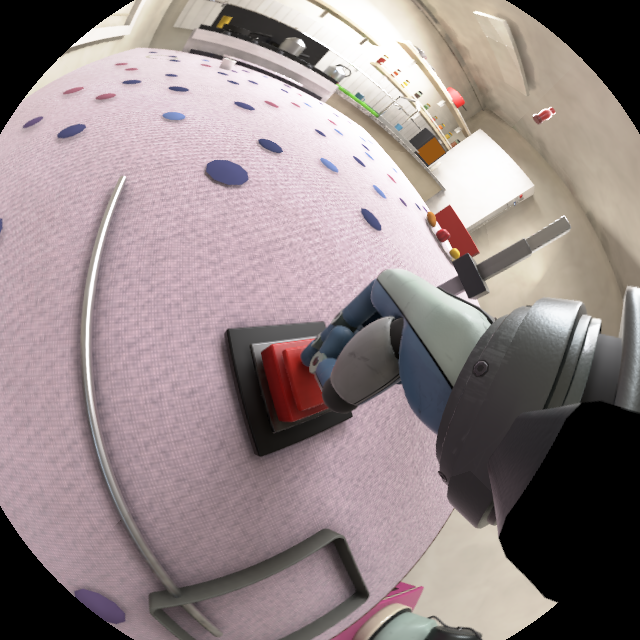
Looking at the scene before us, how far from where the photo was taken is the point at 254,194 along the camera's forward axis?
0.815ft

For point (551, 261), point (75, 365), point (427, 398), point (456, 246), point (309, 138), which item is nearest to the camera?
point (427, 398)

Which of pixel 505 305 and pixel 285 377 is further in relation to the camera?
pixel 505 305

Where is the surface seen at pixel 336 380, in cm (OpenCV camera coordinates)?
(0.7, 2.5, 8.8)

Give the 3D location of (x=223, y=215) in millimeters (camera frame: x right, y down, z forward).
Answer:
(-104, -113, 207)

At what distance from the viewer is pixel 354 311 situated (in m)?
0.126

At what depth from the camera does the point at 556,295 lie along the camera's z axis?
172.8 centimetres

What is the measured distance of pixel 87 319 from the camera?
0.297ft

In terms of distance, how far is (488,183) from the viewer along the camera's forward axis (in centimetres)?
200.6

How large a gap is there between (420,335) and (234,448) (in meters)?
0.147

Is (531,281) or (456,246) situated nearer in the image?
(456,246)

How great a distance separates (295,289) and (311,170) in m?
0.300

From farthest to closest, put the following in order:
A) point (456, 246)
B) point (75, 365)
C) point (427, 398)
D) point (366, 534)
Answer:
point (456, 246) → point (366, 534) → point (75, 365) → point (427, 398)

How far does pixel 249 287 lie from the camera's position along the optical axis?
0.197m

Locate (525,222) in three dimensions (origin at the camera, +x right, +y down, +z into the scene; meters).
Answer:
(2.853, -1.354, 1.941)

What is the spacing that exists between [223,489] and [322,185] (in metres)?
0.458

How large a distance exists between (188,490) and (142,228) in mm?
216

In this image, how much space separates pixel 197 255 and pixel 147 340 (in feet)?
0.289

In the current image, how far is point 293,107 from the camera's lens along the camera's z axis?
565 millimetres

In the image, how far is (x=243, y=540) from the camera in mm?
102

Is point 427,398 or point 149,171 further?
point 149,171

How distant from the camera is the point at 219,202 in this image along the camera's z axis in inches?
8.25
